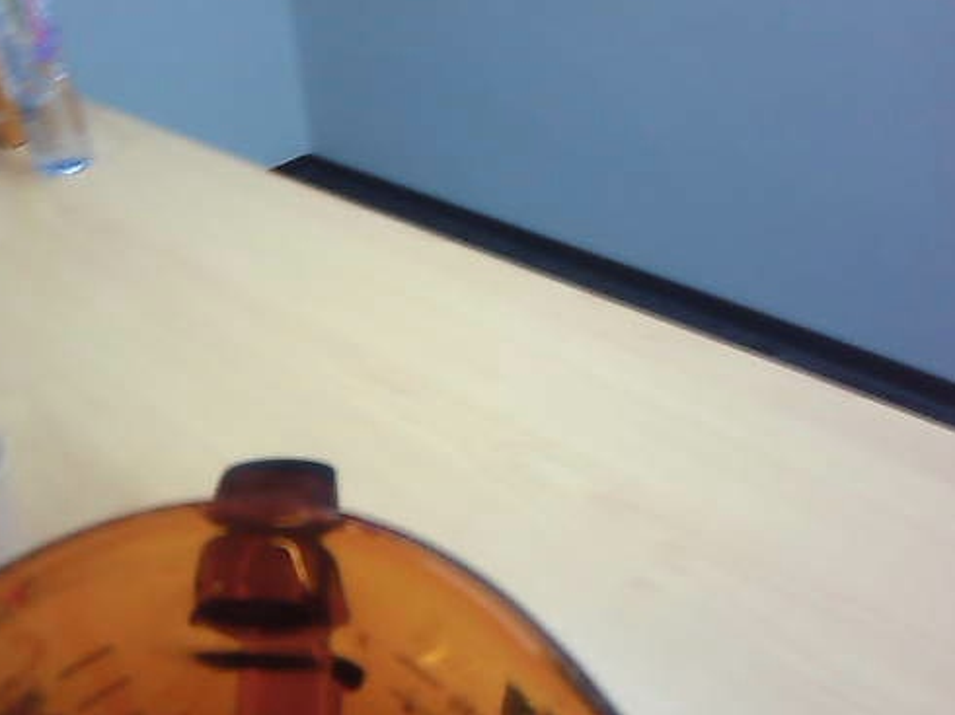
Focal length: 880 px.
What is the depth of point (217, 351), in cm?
67.5
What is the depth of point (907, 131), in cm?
137.8
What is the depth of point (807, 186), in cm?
154.1
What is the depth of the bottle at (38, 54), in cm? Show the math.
True span ~ 6.5 cm
Edges: (2, 66), (60, 48)
Apparent span = sqrt((60 - 2)**2 + (66 - 48)**2) = 61 px
Distance from the camera = focal length * true span / apparent span = 880 * 6.5 / 61 = 93.8 cm
